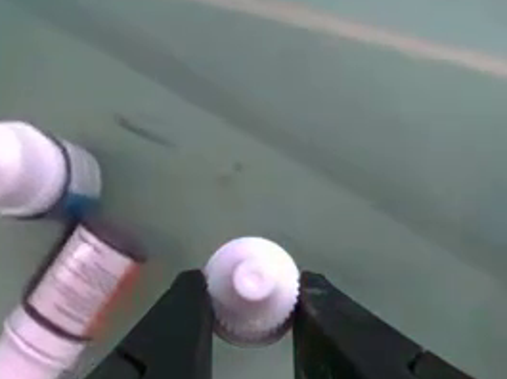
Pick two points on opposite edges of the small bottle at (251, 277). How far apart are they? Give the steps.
Real span: about 1.7 cm
Opposite edges: (251, 238), (251, 345)
Span in pixels = 345 - 238 = 107 px
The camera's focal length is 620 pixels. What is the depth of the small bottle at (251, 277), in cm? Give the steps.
Depth = focal length * real span / span in pixels = 620 * 1.7 / 107 = 9.9 cm
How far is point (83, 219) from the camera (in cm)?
14.2
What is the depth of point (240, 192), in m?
0.146
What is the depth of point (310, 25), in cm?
14.6
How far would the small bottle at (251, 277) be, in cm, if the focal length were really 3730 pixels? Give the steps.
Depth = focal length * real span / span in pixels = 3730 * 1.7 / 107 = 59.3 cm
